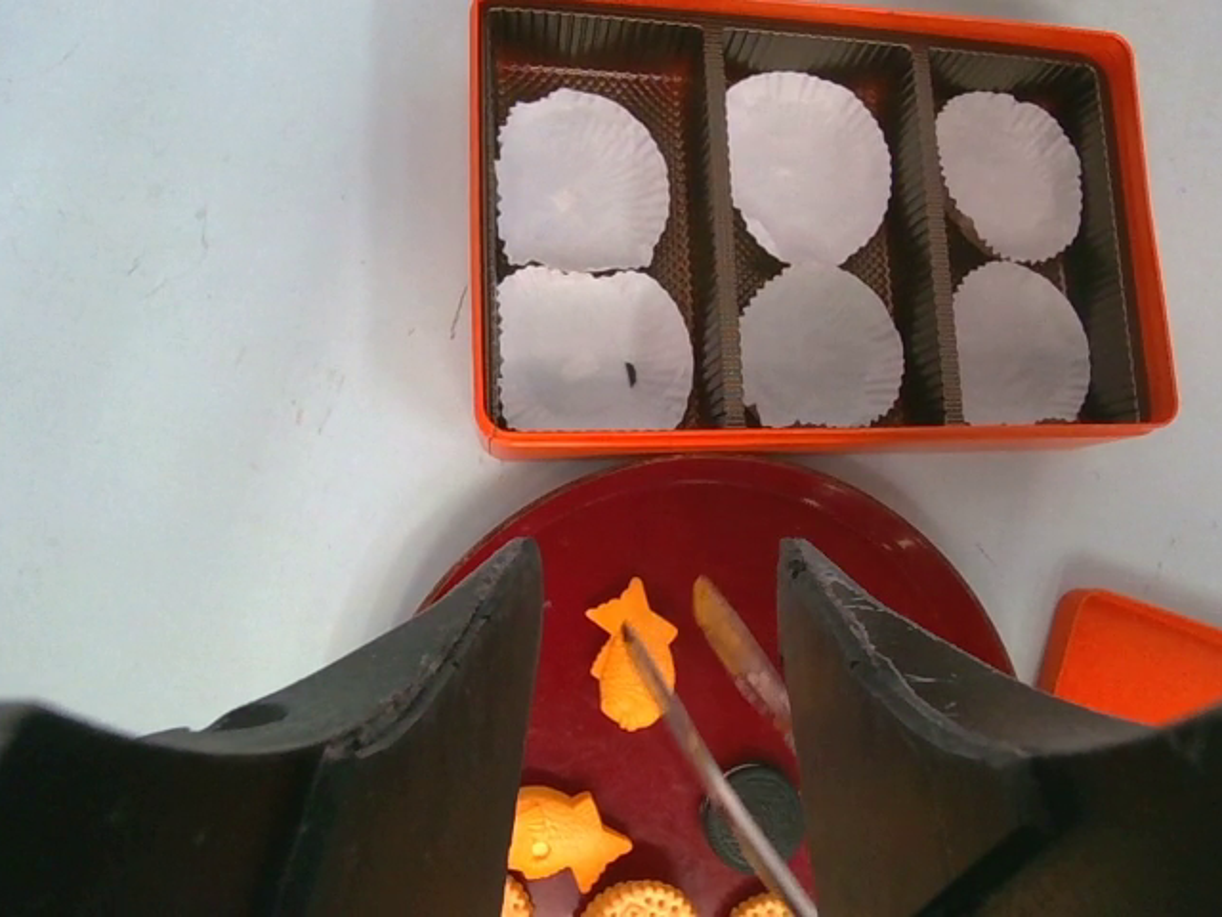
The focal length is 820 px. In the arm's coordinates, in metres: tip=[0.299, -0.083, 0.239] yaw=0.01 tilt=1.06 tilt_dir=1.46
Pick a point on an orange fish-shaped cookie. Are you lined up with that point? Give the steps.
Orange fish-shaped cookie: at (564, 839)
Where the gripper would land if lowered straight down: (559, 581)
Error right in the picture ~ 0.002 m
Error up in the picture ~ -0.107 m
Picture right, in the arm's axes = (cos(yaw), sin(yaw)) = (cos(0.01), sin(0.01)) = (1.000, 0.010)
Picture up, in the arm's axes = (-sin(yaw), cos(yaw)) = (-0.010, 1.000)
Move = error right * picture right + error up * picture up = 0.002 * (1.000, 0.010) + (-0.107) * (-0.010, 1.000) = (0.003, -0.107) m
New position = tip + move = (0.299, -0.083) + (0.003, -0.107) = (0.302, -0.190) m
Length of the move = sqrt(0.003**2 + (-0.107)**2) = 0.107 m
Lined up (within 0.02 m)? 0.107 >= 0.02, so no
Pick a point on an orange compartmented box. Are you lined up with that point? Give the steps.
Orange compartmented box: at (659, 56)
Where the gripper would land if lowered straight down: (559, 581)
Error right in the picture ~ 0.040 m
Error up in the picture ~ 0.249 m
Picture right, in the arm's axes = (cos(yaw), sin(yaw)) = (cos(0.01), sin(0.01)) = (1.000, 0.010)
Picture up, in the arm's axes = (-sin(yaw), cos(yaw)) = (-0.010, 1.000)
Move = error right * picture right + error up * picture up = 0.040 * (1.000, 0.010) + 0.249 * (-0.010, 1.000) = (0.038, 0.249) m
New position = tip + move = (0.299, -0.083) + (0.038, 0.249) = (0.337, 0.166) m
Length of the move = sqrt(0.038**2 + 0.249**2) = 0.252 m
Lined up (within 0.02 m)? 0.252 >= 0.02, so no
